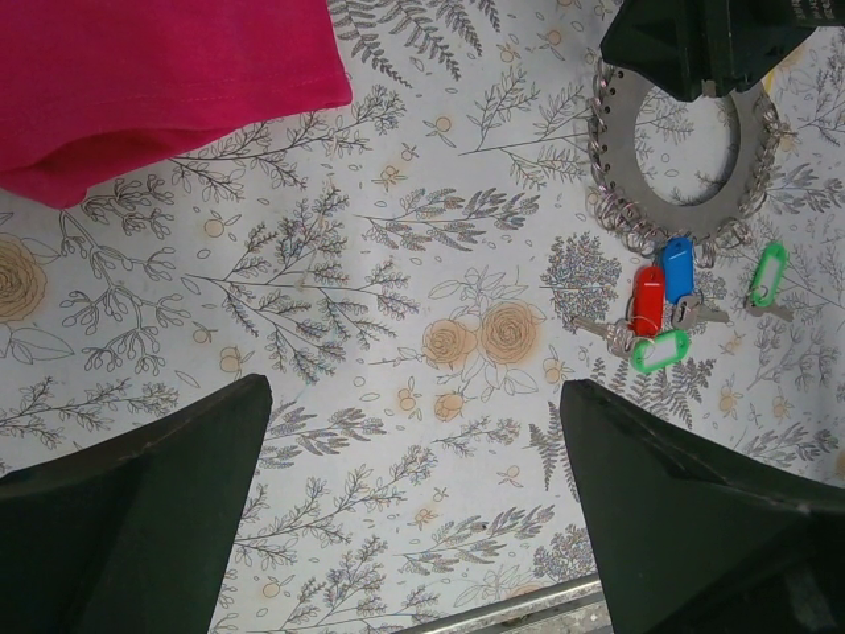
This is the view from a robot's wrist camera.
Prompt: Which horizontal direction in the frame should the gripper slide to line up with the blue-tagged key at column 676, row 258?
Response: Right

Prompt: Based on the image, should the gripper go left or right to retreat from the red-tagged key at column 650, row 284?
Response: Left

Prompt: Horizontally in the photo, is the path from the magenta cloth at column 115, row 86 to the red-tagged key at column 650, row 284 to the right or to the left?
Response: Right

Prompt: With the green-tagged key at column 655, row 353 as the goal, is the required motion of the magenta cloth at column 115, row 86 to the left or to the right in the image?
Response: Right

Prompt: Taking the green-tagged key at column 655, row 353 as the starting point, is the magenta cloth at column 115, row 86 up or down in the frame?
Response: Up

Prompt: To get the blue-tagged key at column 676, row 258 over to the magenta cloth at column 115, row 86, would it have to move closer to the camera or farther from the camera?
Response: Closer

